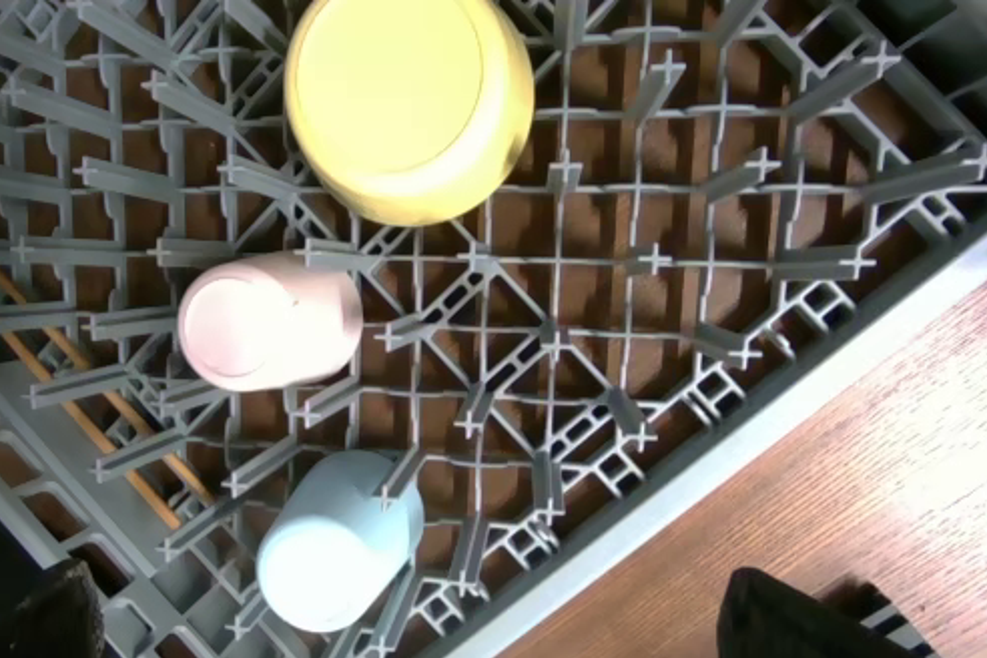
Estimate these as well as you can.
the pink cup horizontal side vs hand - left
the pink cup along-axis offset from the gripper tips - 19.8 cm
